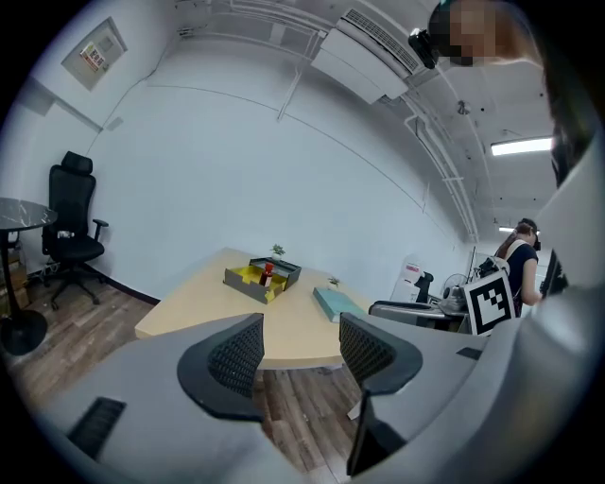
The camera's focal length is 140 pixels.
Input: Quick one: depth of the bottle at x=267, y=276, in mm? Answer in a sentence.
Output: Seen from the camera, the bottle at x=267, y=276 lies at a depth of 537 mm.
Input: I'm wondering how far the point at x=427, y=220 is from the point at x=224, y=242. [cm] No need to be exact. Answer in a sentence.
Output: A straight line from the point at x=224, y=242 to the point at x=427, y=220 would be 322 cm long.
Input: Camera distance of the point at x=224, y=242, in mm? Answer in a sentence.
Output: The point at x=224, y=242 lies at roughly 1112 mm from the camera.
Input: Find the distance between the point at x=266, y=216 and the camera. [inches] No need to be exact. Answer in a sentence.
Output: The point at x=266, y=216 lies at roughly 48 in from the camera.
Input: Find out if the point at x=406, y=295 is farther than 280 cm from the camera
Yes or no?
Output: No.
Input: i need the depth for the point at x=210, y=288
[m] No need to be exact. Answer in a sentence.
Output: Along the camera's viewing axis, the point at x=210, y=288 is 0.41 m out.
